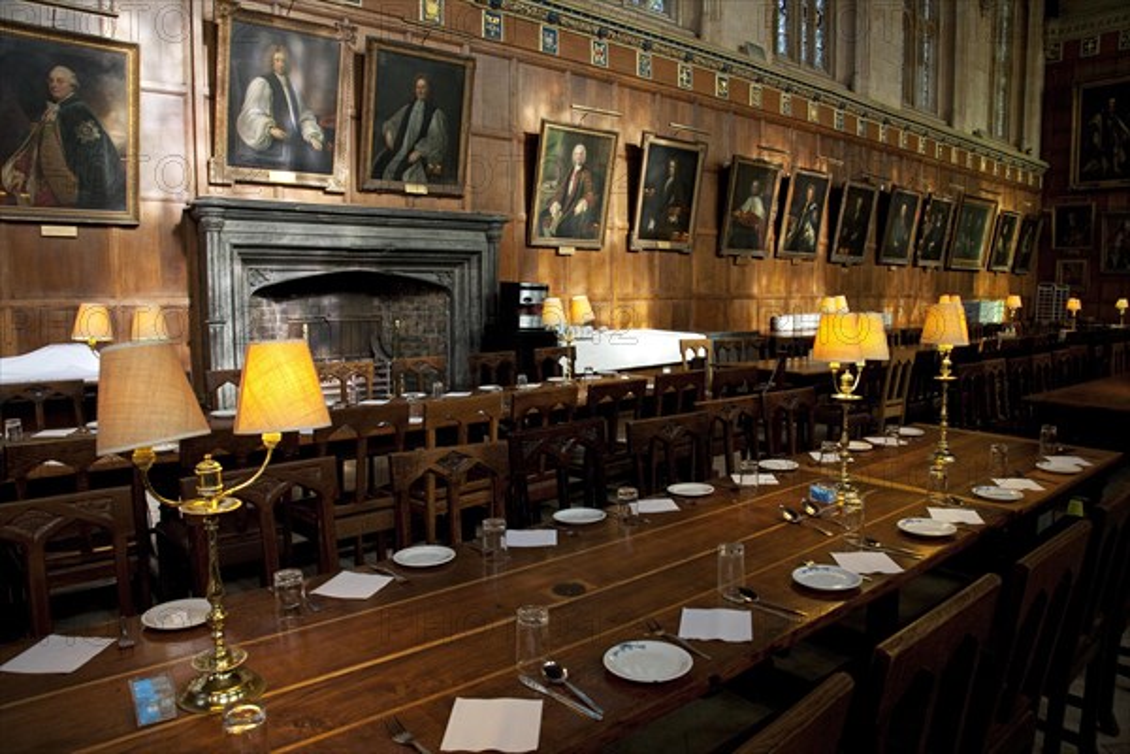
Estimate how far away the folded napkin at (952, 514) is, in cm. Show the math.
Edges: (928, 512), (982, 518)
Actual size across the view ≈ 19.4 cm
Size in pixels = √((982 − 928)² + (518 − 512)²) = 54 px
Focal length ≈ 790 px
Depth = focal length × actual size ÷ size in pixels = 790 × 19.4 ÷ 54 = 283.8 cm
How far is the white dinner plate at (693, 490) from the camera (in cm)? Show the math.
Edges: (666, 490), (715, 490)
Actual size across the view ≈ 19.2 cm
Size in pixels = 715 − 666 = 49 px
Depth = focal length × actual size ÷ size in pixels = 790 × 19.2 ÷ 49 = 309.6 cm
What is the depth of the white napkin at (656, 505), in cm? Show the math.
Edges: (636, 506), (677, 504)
Actual size across the view ≈ 15.5 cm
Size in pixels = √((677 − 636)² + (506 − 504)²) = 41 px
Depth = focal length × actual size ÷ size in pixels = 790 × 15.5 ÷ 41 = 298.7 cm
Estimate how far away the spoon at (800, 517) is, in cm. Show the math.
Edges: (781, 514), (833, 532)
Actual size across the view ≈ 19.6 cm
Size in pixels = √((833 − 781)² + (532 − 514)²) = 55 px
Depth = focal length × actual size ÷ size in pixels = 790 × 19.6 ÷ 55 = 281.5 cm
